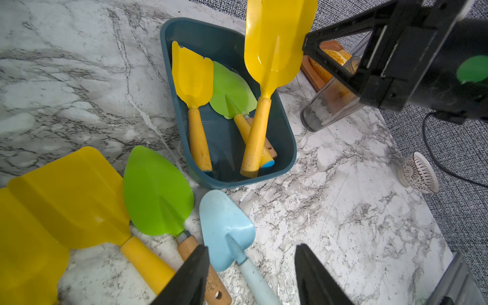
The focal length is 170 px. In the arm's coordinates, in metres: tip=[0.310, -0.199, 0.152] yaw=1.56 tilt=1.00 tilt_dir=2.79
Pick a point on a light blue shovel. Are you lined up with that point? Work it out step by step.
Light blue shovel: pixel (227, 229)
Where the gripper would land if lowered vertically: (195, 246)
Gap right in the image ≈ 0.036 m
Gap up in the image ≈ 0.019 m
Image right, in the arm's axes = (cos(yaw), sin(yaw)) = (cos(1.56), sin(1.56)) = (0.011, 1.000)
Image up, in the arm's axes = (-sin(yaw), cos(yaw)) = (-1.000, 0.011)
Move = gap right · image right + gap up · image up = 0.036 · (0.011, 1.000) + 0.019 · (-1.000, 0.011) = (-0.019, 0.036) m
New position = tip + move = (0.310, -0.199) + (-0.019, 0.036) = (0.291, -0.163) m
Distance to move = √((-0.019)² + 0.036²) = 0.041 m
Lined up (within 0.02 m)? 0.041 ≥ 0.02, so no
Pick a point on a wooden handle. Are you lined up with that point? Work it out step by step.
Wooden handle: pixel (212, 289)
Where the gripper would land if lowered vertically: (195, 246)
Gap right in the image ≈ 0.015 m
Gap up in the image ≈ -0.036 m
Image right, in the arm's axes = (cos(yaw), sin(yaw)) = (cos(1.56), sin(1.56)) = (0.011, 1.000)
Image up, in the arm's axes = (-sin(yaw), cos(yaw)) = (-1.000, 0.011)
Move = gap right · image right + gap up · image up = 0.015 · (0.011, 1.000) + (-0.036) · (-1.000, 0.011) = (0.036, 0.015) m
New position = tip + move = (0.310, -0.199) + (0.036, 0.015) = (0.346, -0.184) m
Distance to move = √(0.036² + 0.015²) = 0.039 m
Lined up (within 0.02 m)? 0.039 ≥ 0.02, so no
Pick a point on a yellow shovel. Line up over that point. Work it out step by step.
Yellow shovel: pixel (278, 20)
Where the gripper would land if lowered vertically: (195, 246)
Gap right in the image ≈ 0.033 m
Gap up in the image ≈ 0.218 m
Image right, in the arm's axes = (cos(yaw), sin(yaw)) = (cos(1.56), sin(1.56)) = (0.011, 1.000)
Image up, in the arm's axes = (-sin(yaw), cos(yaw)) = (-1.000, 0.011)
Move = gap right · image right + gap up · image up = 0.033 · (0.011, 1.000) + 0.218 · (-1.000, 0.011) = (-0.218, 0.035) m
New position = tip + move = (0.310, -0.199) + (-0.218, 0.035) = (0.092, -0.164) m
Distance to move = √((-0.218)² + 0.035²) = 0.221 m
Lined up already (within 0.02 m)? 0.221 ≥ 0.02, so no
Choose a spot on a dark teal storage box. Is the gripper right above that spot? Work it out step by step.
Dark teal storage box: pixel (217, 42)
Where the gripper would land if lowered vertically: (195, 246)
Gap right in the image ≈ -0.012 m (measured in the arm's xy plane; from this camera angle, the point appears right of the landing spot)
Gap up in the image ≈ 0.288 m
Image right, in the arm's axes = (cos(yaw), sin(yaw)) = (cos(1.56), sin(1.56)) = (0.011, 1.000)
Image up, in the arm's axes = (-sin(yaw), cos(yaw)) = (-1.000, 0.011)
Move = gap right · image right + gap up · image up = -0.012 · (0.011, 1.000) + 0.288 · (-1.000, 0.011) = (-0.288, -0.009) m
New position = tip + move = (0.310, -0.199) + (-0.288, -0.009) = (0.022, -0.208) m
Distance to move = √((-0.288)² + (-0.009)²) = 0.288 m
Lined up (within 0.02 m)? 0.288 ≥ 0.02, so no
